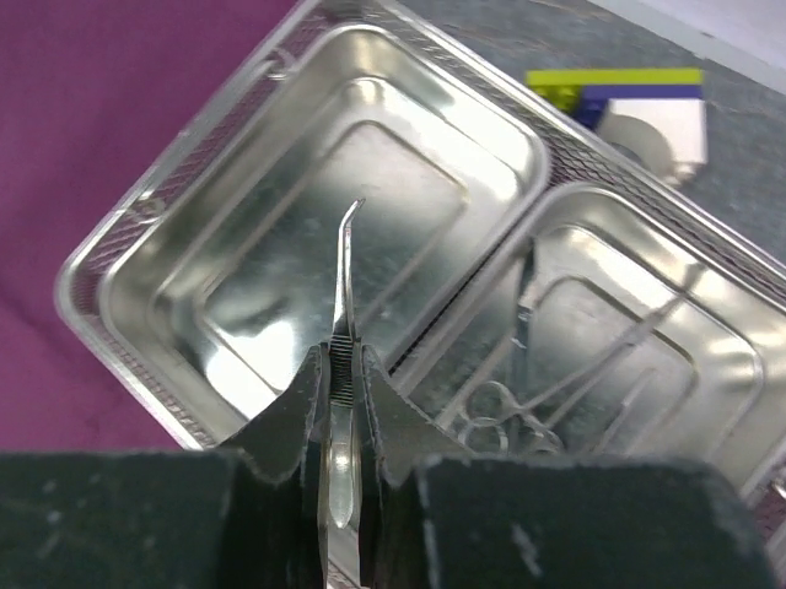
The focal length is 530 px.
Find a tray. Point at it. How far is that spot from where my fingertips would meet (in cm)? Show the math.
Where the fingertips would meet: at (342, 356), depth ≈ 15.0 cm
Tray: at (714, 393), depth ≈ 28.8 cm
Ahead = object depth − fingertip depth = 28.8 − 15.0 = 13.8 cm
Right of the fingertips ≈ 20.1 cm
Down from the fingertips ≈ 3.6 cm
Total distance = √(ahead² + right² + down²) = √(13.8² + 20.1² + 3.6²) = 24.6 cm
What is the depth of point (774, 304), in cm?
26.3
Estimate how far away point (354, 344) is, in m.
0.14
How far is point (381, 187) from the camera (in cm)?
33.7
